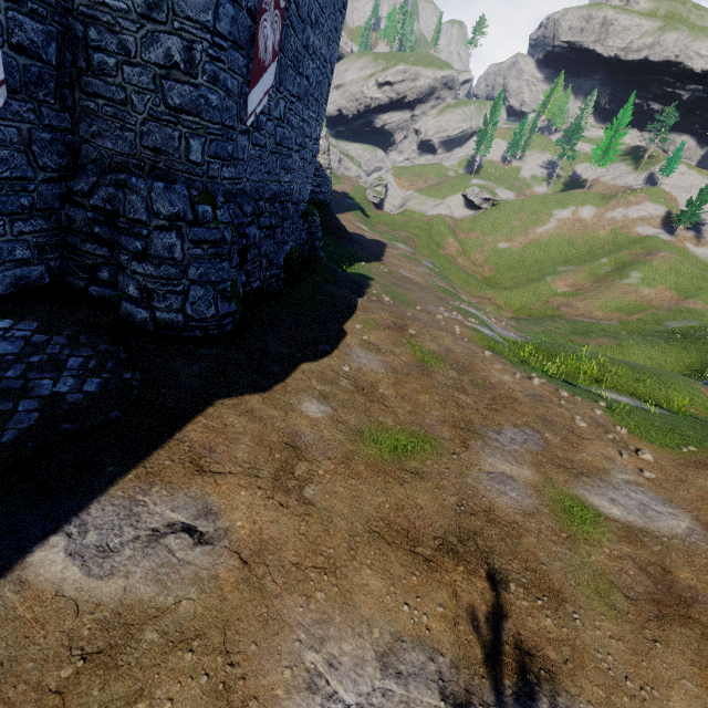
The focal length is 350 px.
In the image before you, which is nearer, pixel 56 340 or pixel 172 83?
pixel 56 340

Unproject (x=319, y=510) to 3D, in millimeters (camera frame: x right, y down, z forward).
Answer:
(-462, 2076, 4695)

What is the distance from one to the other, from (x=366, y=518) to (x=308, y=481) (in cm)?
95

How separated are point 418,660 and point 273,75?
11788 mm

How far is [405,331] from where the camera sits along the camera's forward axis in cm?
1140

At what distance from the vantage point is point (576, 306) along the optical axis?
49312mm

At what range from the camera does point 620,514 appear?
632 cm

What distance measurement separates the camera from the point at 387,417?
23.2 feet

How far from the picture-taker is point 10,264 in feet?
22.5

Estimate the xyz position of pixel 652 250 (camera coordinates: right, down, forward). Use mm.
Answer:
(47557, -16499, 56469)

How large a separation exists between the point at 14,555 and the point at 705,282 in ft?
234

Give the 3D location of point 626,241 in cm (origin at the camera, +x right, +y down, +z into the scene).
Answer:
(4728, -1947, 6138)

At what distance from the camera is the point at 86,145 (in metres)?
7.39

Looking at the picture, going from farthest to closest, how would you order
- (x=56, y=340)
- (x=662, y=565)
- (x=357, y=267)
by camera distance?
(x=357, y=267)
(x=56, y=340)
(x=662, y=565)

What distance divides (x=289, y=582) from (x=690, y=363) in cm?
4373

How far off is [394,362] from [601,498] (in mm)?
5076

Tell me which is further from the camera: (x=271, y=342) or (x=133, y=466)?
(x=271, y=342)

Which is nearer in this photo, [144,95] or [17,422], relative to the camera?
[17,422]

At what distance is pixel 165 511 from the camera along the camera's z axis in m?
4.06

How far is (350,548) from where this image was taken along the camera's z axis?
14.3 feet

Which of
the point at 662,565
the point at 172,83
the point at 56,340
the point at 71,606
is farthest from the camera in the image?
the point at 172,83

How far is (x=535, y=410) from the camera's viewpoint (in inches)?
355

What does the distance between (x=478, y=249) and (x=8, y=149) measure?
66.1 metres
